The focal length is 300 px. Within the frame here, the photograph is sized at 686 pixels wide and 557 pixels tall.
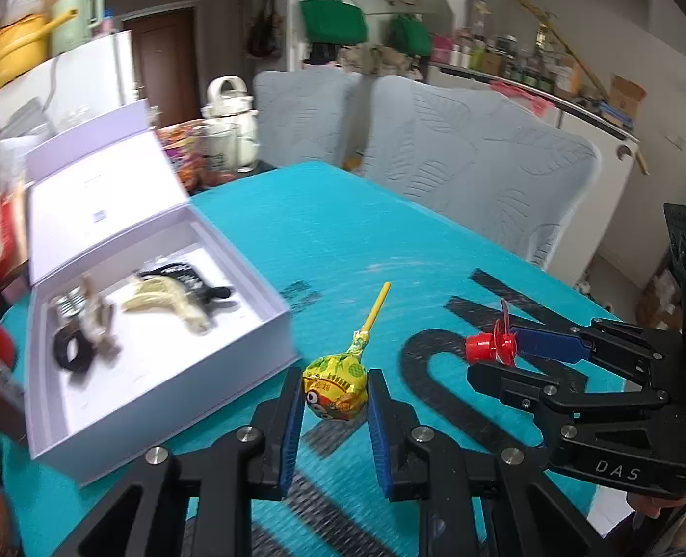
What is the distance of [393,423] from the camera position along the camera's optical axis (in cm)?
8.2

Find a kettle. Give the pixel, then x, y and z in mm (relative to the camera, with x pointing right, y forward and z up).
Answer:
[230, 113], at (-210, 484, 319)

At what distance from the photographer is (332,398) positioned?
100 mm

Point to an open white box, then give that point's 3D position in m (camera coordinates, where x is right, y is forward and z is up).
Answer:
[161,364], at (-0.155, 0.216, -0.072)

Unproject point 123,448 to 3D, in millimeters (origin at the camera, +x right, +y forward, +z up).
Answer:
(-151, 142, -116)

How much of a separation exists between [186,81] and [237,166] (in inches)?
144.05

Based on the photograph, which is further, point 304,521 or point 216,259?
point 216,259

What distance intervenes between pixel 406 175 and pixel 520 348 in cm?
44.8

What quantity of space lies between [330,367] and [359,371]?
0.039 ft

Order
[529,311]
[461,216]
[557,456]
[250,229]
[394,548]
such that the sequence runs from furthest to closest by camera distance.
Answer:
[461,216] > [250,229] > [529,311] > [394,548] > [557,456]

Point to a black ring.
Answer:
[74, 352]

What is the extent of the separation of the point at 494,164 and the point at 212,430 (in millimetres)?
543

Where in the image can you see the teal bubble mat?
(347,226)

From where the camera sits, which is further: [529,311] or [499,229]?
[499,229]

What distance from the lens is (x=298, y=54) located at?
4.996 ft

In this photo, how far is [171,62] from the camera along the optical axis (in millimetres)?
2474

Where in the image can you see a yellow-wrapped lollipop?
(335, 391)

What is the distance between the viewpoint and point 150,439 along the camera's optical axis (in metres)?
0.157

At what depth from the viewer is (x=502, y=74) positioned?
1118mm

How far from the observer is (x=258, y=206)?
409 mm

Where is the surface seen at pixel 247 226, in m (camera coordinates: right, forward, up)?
(-0.124, 0.374, 0.068)

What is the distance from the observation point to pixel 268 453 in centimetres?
7.0
